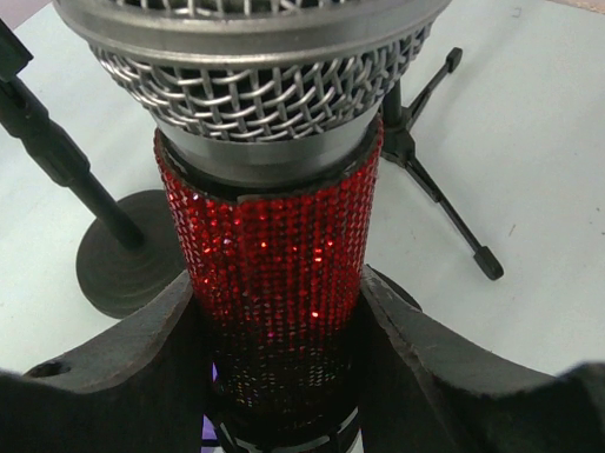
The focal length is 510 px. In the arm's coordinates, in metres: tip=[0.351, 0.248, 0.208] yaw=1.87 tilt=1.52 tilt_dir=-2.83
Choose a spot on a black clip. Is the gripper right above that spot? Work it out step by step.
Black clip: pixel (297, 440)
Going straight down, the gripper lands at: (352, 430)
Error right in the picture: about 0.002 m
Error up in the picture: about -0.044 m
Picture right, in the arm's axes = (cos(yaw), sin(yaw)) = (cos(1.87), sin(1.87)) = (-0.295, 0.956)
Picture up, in the arm's axes = (-sin(yaw), cos(yaw)) = (-0.956, -0.295)
Move = error right * picture right + error up * picture up = 0.002 * (-0.295, 0.956) + (-0.044) * (-0.956, -0.295) = (0.041, 0.015) m
Target = tip + move = (0.351, 0.248) + (0.041, 0.015) = (0.392, 0.263) m
Distance to move = sqrt(0.041^2 + 0.015^2) = 0.044 m
Lined up (within 0.02 m)? 0.044 >= 0.02, so no
